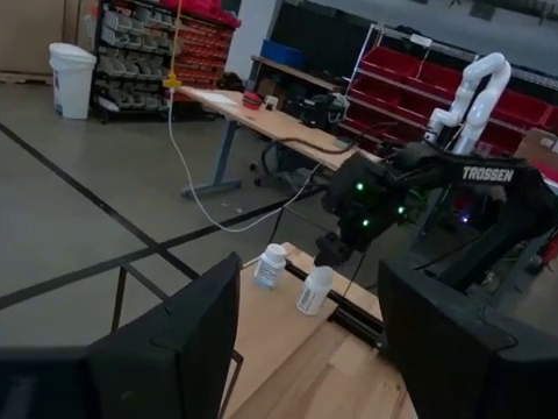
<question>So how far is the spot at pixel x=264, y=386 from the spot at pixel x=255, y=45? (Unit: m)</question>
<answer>5.58 m.</answer>
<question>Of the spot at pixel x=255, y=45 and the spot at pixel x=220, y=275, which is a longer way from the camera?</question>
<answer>The spot at pixel x=255, y=45.</answer>
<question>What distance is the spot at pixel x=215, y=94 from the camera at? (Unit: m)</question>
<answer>3.02 m.</answer>
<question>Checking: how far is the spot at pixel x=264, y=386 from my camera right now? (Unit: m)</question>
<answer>0.60 m.</answer>
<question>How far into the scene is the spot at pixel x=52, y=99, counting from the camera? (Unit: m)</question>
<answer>4.07 m.</answer>
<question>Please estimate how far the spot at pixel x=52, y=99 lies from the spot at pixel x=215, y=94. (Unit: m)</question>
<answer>2.23 m.</answer>
